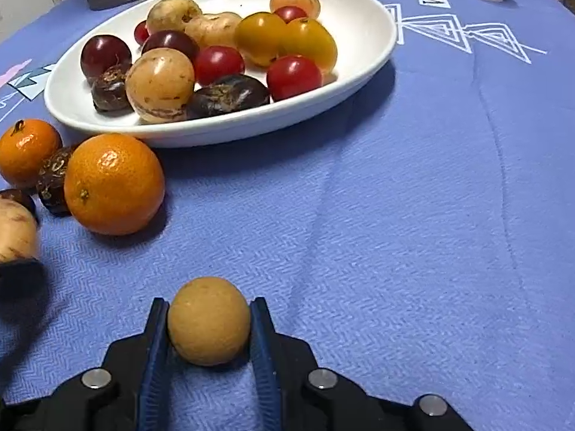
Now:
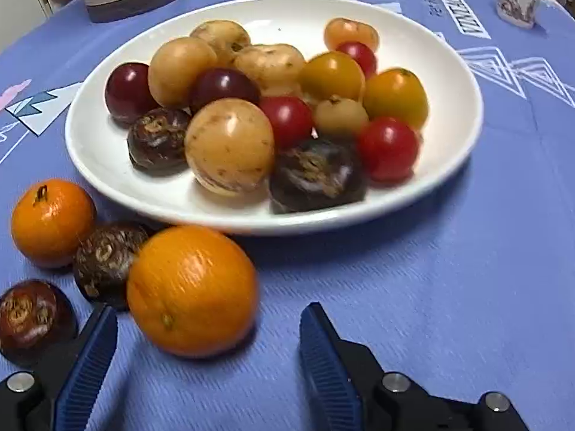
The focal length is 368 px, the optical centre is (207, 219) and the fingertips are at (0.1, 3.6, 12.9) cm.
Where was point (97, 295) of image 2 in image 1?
[50, 197]
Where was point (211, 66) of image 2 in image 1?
[161, 30]
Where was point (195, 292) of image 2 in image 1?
[102, 169]
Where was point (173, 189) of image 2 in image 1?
[121, 122]
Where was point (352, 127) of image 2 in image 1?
[267, 65]
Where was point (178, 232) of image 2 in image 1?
[101, 136]
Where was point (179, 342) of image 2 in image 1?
[93, 214]
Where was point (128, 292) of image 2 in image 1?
[64, 182]
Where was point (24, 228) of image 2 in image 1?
[3, 152]
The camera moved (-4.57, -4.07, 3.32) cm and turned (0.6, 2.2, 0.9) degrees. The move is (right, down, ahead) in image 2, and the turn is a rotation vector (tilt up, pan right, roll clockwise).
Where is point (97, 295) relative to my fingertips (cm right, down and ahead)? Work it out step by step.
Match in image 1: (50, 197)
Lens distortion: small
With the camera's turn undone = (50, 197) rotated by (-0.6, -2.2, -0.9) degrees = (33, 203)
Shift in y = 203 - 295 = -92 px
Pixels from centre = 203 - 219 = -16 px
Depth = (focal length * move down - pixels from centre * move ahead) / shift = (368 * (-4.07) - (-16) * 3.32) / (-92) = (-1497.76 - (-53.12)) / (-92) = -1444.64 / (-92) = 15.7 cm
Right of the camera ≈ -4.9 cm
Down from the camera ≈ 3.4 cm
Offset = (right, down, depth) - fingertips = (-4.9, 3.4, 15.7) - (0.1, 3.6, 12.9) = (-5.0, -0.2, 2.8) cm
Between the fingers? no
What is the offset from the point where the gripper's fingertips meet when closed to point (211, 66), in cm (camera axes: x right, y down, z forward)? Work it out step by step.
Match in image 1: (161, 30)
Lens distortion: too large to triangulate
Depth by eye ≈ 19.5 cm
Right of the camera ≈ 0.2 cm
Down from the camera ≈ -8.6 cm
Offset = (right, down, depth) - fingertips = (0.2, -8.6, 19.5) - (0.1, 3.6, 12.9) = (0.1, -12.2, 6.6) cm
Between the fingers? no
